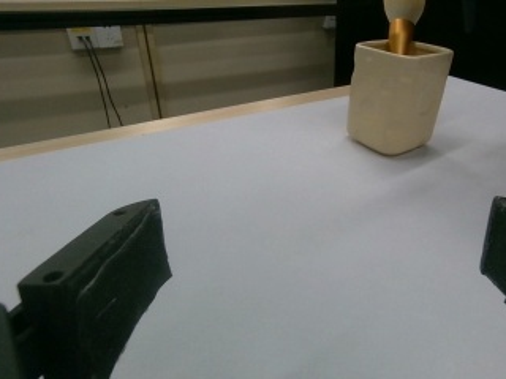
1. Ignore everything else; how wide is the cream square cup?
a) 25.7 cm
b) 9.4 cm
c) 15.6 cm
b
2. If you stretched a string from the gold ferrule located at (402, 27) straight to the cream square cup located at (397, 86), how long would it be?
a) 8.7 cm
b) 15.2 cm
a
